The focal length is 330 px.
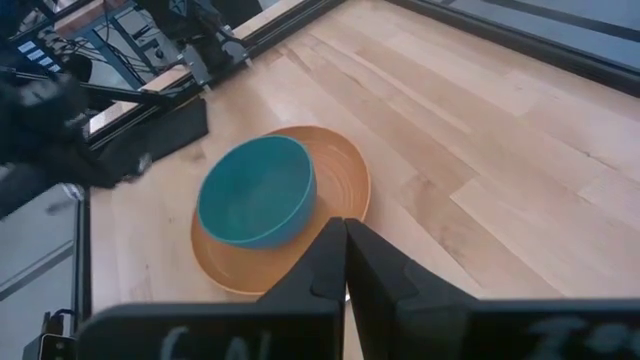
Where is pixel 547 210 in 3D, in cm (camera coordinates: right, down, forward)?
(23.6, 3.0, 33.3)

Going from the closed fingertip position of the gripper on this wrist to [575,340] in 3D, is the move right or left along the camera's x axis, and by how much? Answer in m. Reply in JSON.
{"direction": "right", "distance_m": 0.017}

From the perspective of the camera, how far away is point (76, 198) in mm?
639

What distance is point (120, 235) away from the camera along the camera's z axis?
1.778 ft

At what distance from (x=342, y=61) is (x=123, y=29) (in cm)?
270.3

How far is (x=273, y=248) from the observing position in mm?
409

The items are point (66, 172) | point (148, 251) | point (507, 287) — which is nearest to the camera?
point (507, 287)

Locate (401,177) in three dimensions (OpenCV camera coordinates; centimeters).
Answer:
(10.6, -0.5, 41.7)

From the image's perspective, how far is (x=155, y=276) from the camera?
46.2 cm

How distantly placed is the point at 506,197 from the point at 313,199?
214mm

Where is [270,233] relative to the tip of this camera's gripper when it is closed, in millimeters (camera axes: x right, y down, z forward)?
(-62, 37, 234)

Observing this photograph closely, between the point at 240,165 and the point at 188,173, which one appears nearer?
the point at 240,165

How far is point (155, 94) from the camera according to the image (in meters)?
0.695

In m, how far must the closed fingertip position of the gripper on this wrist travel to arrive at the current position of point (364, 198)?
0.279

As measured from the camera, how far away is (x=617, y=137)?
35.1 centimetres

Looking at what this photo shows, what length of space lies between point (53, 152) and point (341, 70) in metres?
0.445

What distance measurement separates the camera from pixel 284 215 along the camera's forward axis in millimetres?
425

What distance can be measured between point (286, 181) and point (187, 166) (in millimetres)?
242

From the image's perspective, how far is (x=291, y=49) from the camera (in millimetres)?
703

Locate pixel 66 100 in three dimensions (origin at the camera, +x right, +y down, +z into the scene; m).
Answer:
(-0.276, -0.088, 0.351)

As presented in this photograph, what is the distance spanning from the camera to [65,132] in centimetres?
35.5

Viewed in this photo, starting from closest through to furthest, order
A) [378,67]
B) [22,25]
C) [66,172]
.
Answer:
[66,172] → [378,67] → [22,25]

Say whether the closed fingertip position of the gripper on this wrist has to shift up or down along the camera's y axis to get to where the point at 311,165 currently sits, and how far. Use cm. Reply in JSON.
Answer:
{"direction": "up", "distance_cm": 3.7}

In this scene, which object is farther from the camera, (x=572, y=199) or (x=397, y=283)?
(x=572, y=199)

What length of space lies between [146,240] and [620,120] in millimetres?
653

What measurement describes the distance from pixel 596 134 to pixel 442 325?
0.443 metres

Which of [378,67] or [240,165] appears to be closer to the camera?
[240,165]
